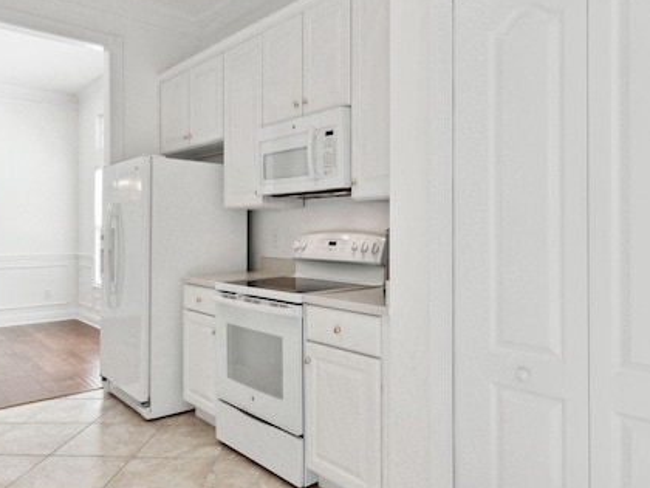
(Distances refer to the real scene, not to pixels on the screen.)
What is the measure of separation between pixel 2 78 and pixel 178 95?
324 cm

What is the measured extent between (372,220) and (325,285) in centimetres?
43

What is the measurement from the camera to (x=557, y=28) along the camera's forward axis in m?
1.51

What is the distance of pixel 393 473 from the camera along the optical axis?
78.4 inches

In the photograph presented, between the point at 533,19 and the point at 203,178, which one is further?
the point at 203,178

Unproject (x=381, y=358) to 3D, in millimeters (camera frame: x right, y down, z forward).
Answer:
(214, 432, 2051)

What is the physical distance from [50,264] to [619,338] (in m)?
6.48

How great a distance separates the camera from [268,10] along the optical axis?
3675mm

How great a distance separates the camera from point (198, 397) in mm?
3188

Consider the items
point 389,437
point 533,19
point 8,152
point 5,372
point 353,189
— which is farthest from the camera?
point 8,152

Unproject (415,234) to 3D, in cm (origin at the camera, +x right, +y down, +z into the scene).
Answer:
(32, -3, 190)

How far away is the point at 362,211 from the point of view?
9.72ft

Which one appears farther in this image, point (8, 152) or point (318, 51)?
point (8, 152)

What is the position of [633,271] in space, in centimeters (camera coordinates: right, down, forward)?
(79, 7, 138)

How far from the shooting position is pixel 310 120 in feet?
8.84

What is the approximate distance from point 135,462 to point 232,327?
31.9 inches

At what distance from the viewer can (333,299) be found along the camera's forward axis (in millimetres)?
2238

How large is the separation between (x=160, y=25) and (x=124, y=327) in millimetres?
2272

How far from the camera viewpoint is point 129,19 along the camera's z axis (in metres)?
3.93

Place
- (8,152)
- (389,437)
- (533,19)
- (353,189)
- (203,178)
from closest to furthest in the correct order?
(533,19) < (389,437) < (353,189) < (203,178) < (8,152)

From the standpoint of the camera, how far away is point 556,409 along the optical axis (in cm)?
154

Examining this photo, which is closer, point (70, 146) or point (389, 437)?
point (389, 437)

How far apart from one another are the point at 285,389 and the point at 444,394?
888 mm
